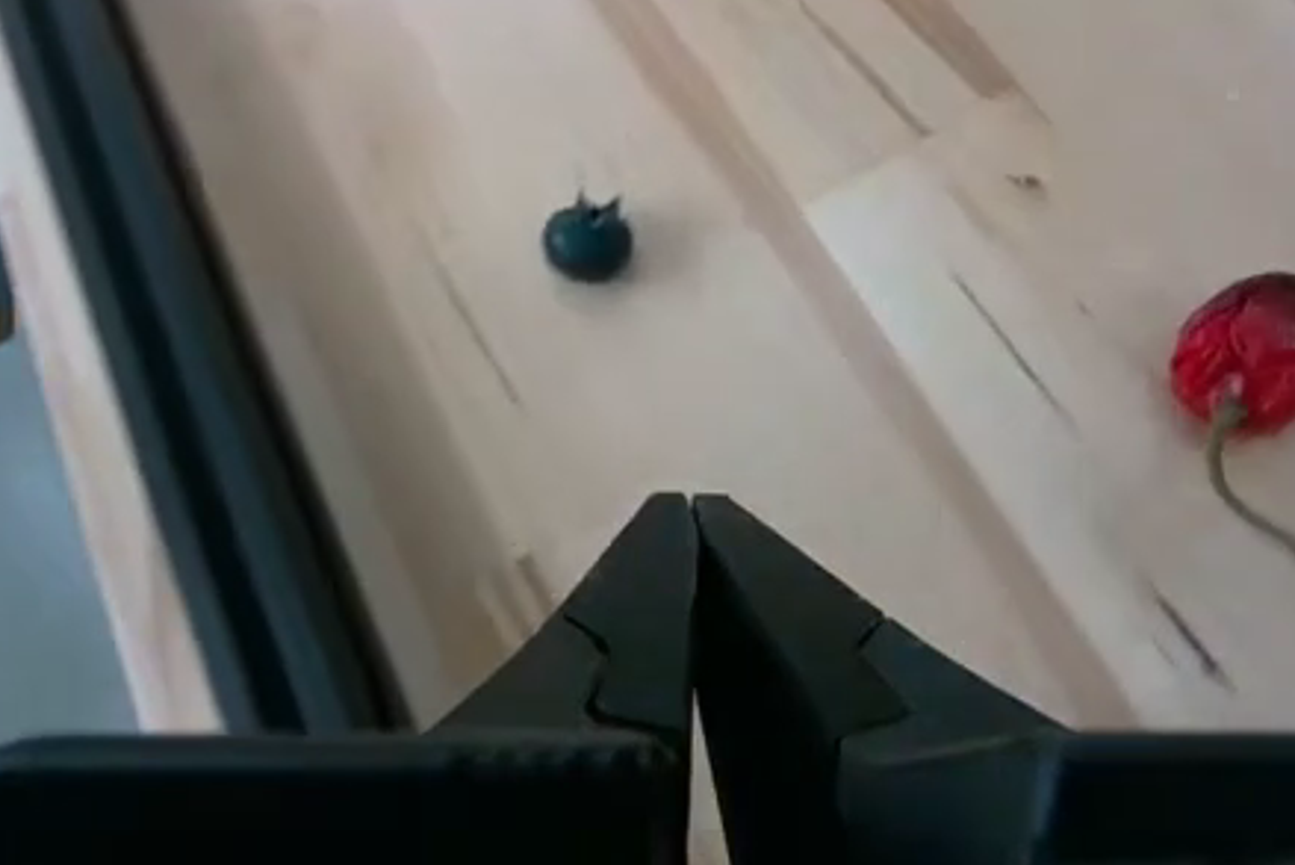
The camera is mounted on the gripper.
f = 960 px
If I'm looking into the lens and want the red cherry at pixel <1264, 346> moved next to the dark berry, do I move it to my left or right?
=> right
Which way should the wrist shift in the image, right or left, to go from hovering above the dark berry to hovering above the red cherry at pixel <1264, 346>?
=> right
